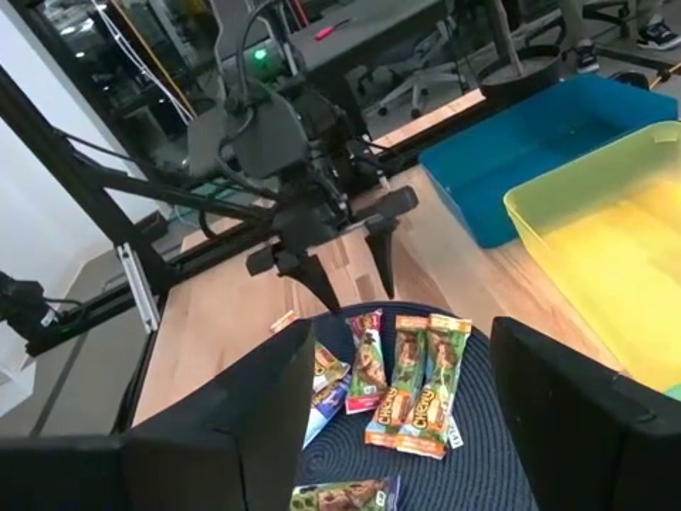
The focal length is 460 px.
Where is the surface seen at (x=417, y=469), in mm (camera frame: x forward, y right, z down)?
(355, 61, 167)

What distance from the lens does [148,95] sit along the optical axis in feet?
12.04

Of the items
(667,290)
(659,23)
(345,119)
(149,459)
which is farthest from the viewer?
(659,23)

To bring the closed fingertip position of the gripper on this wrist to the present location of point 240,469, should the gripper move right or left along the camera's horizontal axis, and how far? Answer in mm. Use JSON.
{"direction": "left", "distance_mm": 28}

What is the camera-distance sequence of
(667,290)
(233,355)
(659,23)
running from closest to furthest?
(667,290) → (233,355) → (659,23)

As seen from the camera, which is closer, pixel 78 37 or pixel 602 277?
pixel 602 277

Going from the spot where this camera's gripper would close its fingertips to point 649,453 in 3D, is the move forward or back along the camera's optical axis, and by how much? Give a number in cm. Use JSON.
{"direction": "back", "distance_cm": 5.6}

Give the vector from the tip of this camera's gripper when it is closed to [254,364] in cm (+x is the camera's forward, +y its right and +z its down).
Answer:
(-2.9, -3.0, 0.0)

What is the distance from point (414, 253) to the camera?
58.0 centimetres

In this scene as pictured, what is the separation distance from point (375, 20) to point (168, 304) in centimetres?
86.3

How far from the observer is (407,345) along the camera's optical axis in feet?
1.42

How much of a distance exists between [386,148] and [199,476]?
2.641 feet

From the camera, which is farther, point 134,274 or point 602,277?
point 134,274

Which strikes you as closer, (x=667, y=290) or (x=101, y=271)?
(x=667, y=290)

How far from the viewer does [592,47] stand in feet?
8.43

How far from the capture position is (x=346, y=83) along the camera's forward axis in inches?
43.06

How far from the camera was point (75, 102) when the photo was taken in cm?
360.9

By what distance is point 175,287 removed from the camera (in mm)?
818

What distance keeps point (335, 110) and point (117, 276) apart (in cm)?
322.6

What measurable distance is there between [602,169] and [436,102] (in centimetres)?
294.5

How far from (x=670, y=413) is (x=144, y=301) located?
2.549 ft

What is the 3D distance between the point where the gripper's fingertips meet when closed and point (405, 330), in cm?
35.8

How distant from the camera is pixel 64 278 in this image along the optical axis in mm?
3470

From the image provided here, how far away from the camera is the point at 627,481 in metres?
0.06

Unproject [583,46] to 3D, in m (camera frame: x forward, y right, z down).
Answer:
(2.579, 1.414, -1.217)

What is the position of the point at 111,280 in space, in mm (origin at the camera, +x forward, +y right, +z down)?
(3455, -1694, 183)

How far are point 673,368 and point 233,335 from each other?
48.6 cm
